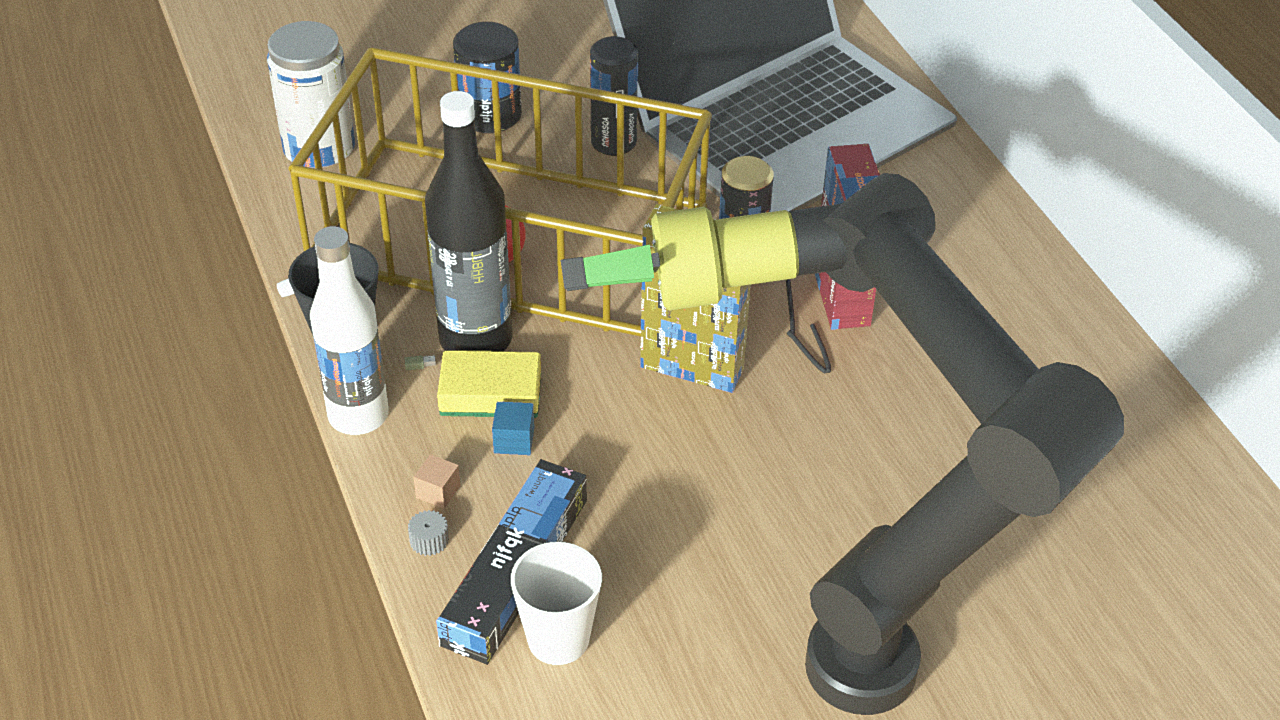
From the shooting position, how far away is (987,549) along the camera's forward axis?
5.290 feet

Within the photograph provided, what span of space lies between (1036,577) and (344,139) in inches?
35.76

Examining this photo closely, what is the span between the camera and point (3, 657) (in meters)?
2.51

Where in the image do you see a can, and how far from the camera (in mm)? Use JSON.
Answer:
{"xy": [616, 78], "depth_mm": 1918}

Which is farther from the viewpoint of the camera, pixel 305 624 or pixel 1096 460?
pixel 305 624

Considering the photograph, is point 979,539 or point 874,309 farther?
point 874,309

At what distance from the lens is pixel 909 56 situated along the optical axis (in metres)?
2.14

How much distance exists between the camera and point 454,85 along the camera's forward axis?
75.09 inches

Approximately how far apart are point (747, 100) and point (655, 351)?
1.459 ft

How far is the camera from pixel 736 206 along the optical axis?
1782 mm

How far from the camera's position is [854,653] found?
4.783ft

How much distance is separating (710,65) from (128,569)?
1220mm

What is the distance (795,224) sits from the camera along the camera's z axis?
4.873 ft

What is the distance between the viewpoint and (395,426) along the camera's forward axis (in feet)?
5.61

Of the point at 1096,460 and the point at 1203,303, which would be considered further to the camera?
the point at 1203,303

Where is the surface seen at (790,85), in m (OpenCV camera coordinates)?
(0.179, -0.327, 2.076)

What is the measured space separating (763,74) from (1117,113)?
0.48m

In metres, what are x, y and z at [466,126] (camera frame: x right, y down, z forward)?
(-0.158, -0.213, 1.588)
